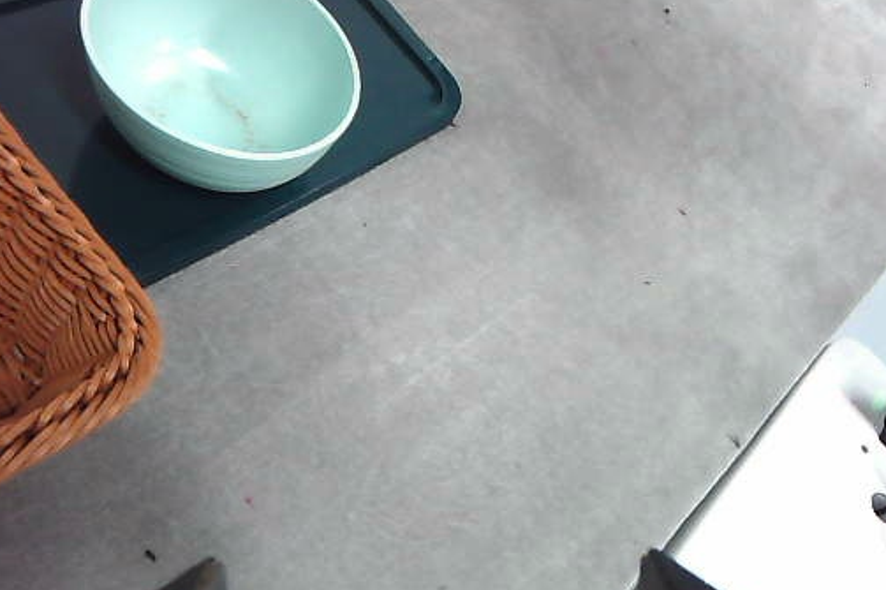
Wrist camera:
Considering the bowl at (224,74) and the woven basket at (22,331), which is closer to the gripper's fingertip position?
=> The woven basket.
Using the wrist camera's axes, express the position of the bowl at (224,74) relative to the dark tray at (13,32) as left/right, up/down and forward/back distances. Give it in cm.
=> Right by 9.1 cm, then down by 0.7 cm, then forward by 3.4 cm.
